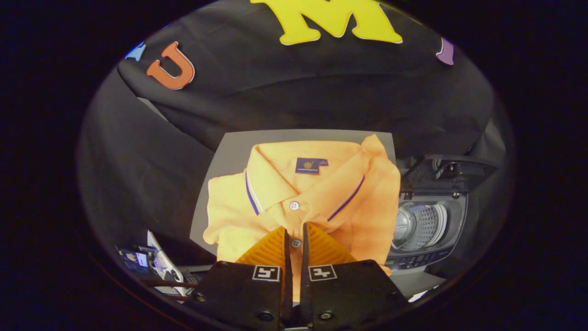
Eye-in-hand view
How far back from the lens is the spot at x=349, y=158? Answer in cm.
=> Looks like 18.3 cm.
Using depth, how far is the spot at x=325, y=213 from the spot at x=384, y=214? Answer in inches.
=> ~3.2 in
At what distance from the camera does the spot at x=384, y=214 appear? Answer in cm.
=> That's 15.5 cm.
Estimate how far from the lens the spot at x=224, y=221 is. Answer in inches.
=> It's roughly 8.4 in from the lens.
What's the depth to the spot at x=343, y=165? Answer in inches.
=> Approximately 7.0 in.
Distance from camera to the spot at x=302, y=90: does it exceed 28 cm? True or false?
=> True
